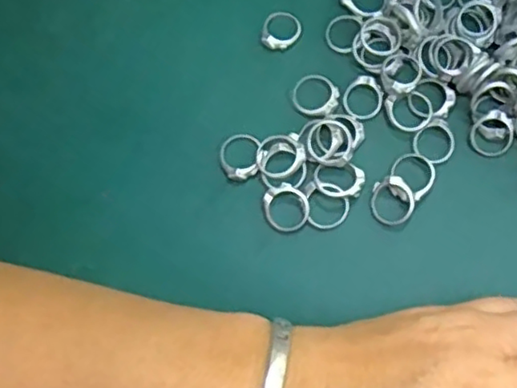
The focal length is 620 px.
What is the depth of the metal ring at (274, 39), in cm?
30.8
